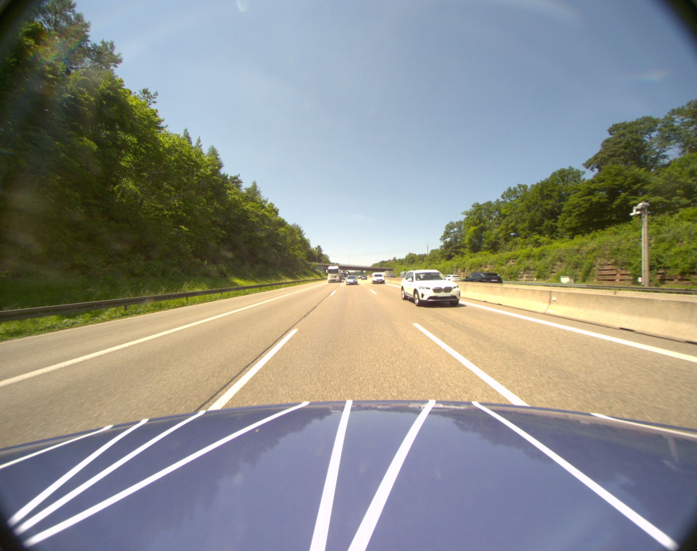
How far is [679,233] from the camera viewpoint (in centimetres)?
2272

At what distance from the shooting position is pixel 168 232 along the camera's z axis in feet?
80.2

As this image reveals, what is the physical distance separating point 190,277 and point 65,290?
9522 millimetres

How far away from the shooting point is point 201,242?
31.3 m

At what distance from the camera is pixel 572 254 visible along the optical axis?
33.4 m

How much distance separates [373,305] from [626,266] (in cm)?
3159

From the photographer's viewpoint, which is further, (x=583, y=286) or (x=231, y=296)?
(x=583, y=286)

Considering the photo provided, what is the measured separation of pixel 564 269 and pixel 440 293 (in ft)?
108

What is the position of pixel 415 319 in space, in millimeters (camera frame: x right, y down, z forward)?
(2282, 1439, 8554)

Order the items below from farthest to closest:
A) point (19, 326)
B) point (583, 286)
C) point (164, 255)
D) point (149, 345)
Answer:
point (583, 286)
point (164, 255)
point (19, 326)
point (149, 345)

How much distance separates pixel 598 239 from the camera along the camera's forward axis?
3063cm

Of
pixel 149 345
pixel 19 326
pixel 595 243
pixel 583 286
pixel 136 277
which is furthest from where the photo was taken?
pixel 595 243

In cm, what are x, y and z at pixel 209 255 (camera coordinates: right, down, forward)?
(-1841, -296, 3218)

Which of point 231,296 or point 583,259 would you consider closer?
point 231,296

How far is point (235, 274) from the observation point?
33.2m

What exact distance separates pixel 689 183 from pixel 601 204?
909 centimetres

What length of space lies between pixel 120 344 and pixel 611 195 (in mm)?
64599

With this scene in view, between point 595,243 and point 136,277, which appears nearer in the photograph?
point 136,277

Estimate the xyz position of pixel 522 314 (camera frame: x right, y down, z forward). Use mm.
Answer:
(6364, 1319, 9048)

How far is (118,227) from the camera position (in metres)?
19.5

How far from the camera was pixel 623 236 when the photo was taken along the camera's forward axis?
91.2 feet

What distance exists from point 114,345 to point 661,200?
6394cm

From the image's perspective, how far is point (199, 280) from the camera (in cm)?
2159
